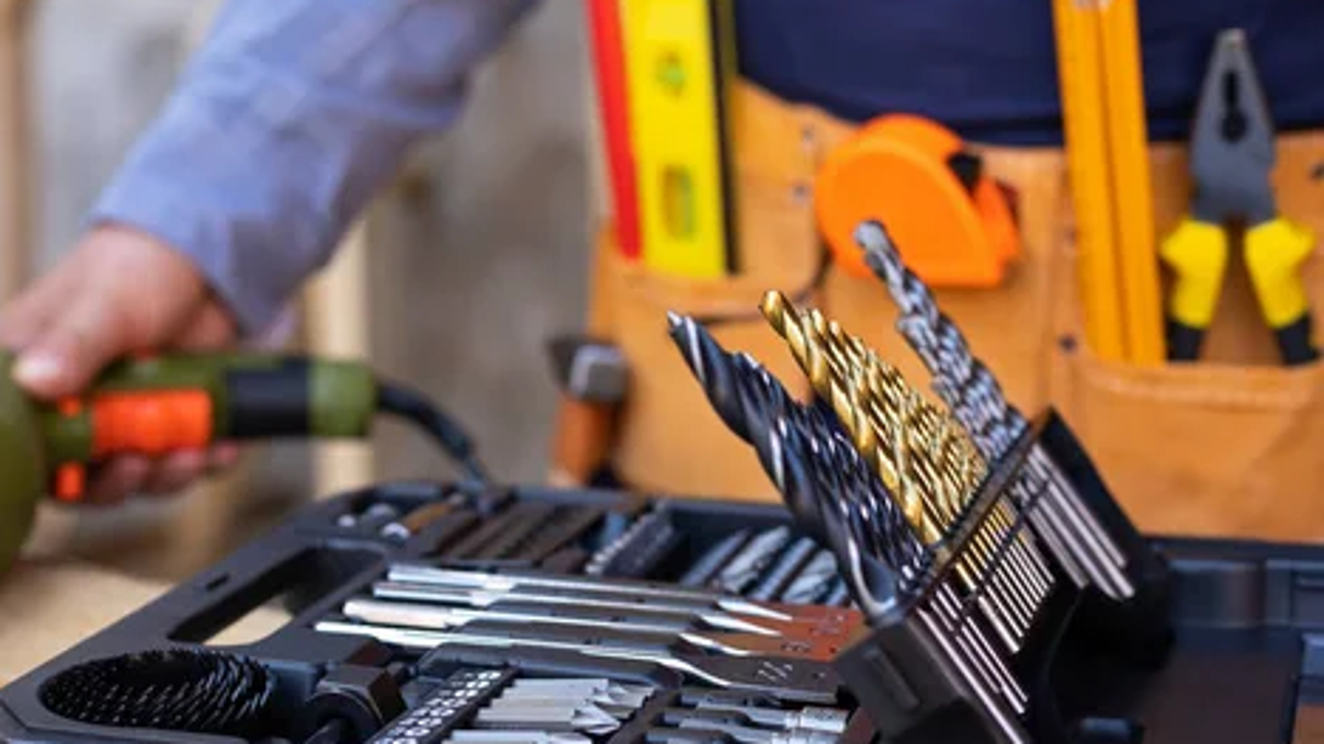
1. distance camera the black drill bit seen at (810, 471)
Roughly 80 cm from the viewpoint.
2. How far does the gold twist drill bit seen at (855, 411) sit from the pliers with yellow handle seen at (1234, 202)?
It comes to 49 cm.
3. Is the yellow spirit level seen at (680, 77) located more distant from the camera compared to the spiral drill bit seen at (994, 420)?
Yep.
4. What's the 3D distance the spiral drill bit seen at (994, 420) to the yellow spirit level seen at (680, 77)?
Close to 44 cm.
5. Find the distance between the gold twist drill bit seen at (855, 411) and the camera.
I'd estimate 82 cm.
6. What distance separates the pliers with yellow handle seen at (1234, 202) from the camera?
Maybe 126 cm.
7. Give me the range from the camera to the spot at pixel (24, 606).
Somewhere near 116 cm.
